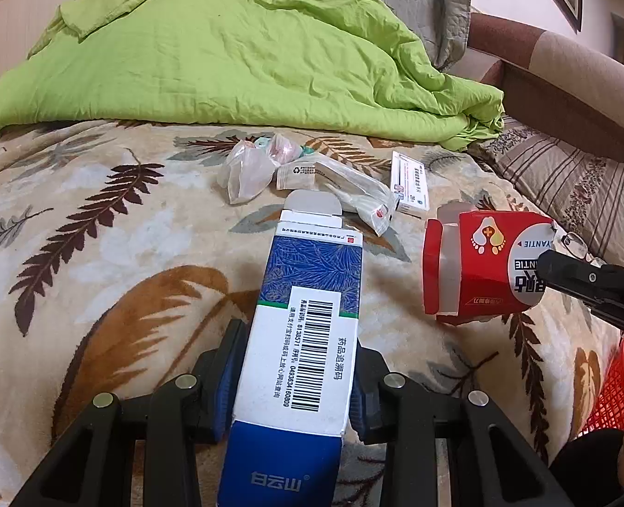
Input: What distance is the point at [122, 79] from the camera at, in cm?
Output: about 32.8 centimetres
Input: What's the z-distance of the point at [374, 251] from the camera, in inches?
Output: about 9.6 inches
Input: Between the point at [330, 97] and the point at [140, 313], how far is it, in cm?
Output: about 49.1 centimetres
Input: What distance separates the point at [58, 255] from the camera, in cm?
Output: about 14.7 centimetres
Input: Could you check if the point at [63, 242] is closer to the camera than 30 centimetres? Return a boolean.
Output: true
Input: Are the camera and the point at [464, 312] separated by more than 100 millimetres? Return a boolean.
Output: true
